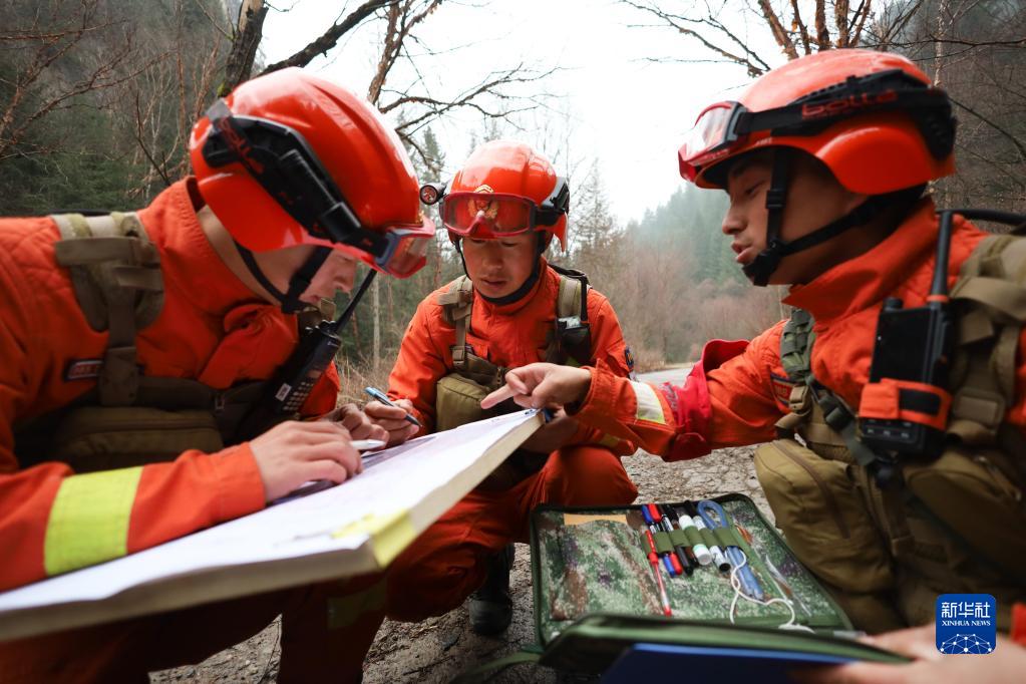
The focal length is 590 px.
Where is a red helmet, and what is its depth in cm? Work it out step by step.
Pixel: (833, 121)
Opposite edges: (696, 125), (952, 119)
Size in pixels = √((952 - 696)² + (125 - 119)²) = 256 px
True size ≈ 25.3 cm
Depth = focal length × true size / size in pixels = 590 × 25.3 / 256 = 58.3 cm
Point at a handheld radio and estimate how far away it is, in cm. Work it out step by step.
Pixel: (300, 370)
Opposite edges: (242, 440), (375, 272)
Size in pixels = √((375 - 242)² + (440 - 272)²) = 214 px
True size ≈ 25.1 cm
Depth = focal length × true size / size in pixels = 590 × 25.1 / 214 = 69.2 cm
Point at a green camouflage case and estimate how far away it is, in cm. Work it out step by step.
Pixel: (629, 584)
Opposite edges: (534, 562), (832, 599)
Size in pixels = √((832 - 534)² + (599 - 562)²) = 300 px
True size ≈ 31.6 cm
Depth = focal length × true size / size in pixels = 590 × 31.6 / 300 = 62.1 cm
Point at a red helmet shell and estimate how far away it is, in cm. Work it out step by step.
Pixel: (850, 137)
Opposite edges: (742, 96), (953, 157)
Size in pixels = √((953 - 742)² + (157 - 96)²) = 220 px
True size ≈ 21.5 cm
Depth = focal length × true size / size in pixels = 590 × 21.5 / 220 = 57.7 cm
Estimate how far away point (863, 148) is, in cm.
56.7
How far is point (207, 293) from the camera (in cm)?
58.9
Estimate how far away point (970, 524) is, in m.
0.51
